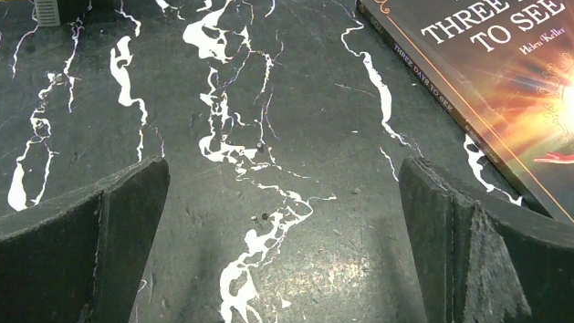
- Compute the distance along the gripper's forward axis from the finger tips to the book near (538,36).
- 0.096m
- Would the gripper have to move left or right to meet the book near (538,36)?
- Right
